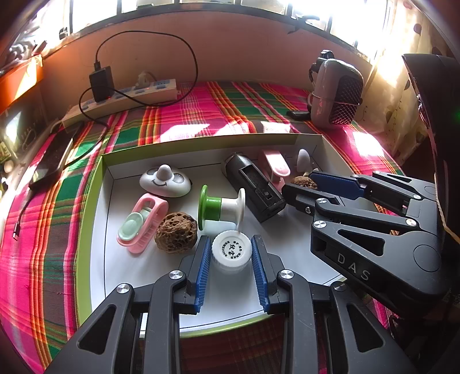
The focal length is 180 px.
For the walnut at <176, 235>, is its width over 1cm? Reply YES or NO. YES.
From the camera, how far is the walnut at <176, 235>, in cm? 10.3cm.
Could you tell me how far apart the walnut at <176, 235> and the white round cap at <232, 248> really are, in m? 0.036m.
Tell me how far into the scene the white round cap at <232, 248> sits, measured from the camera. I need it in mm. 110mm.
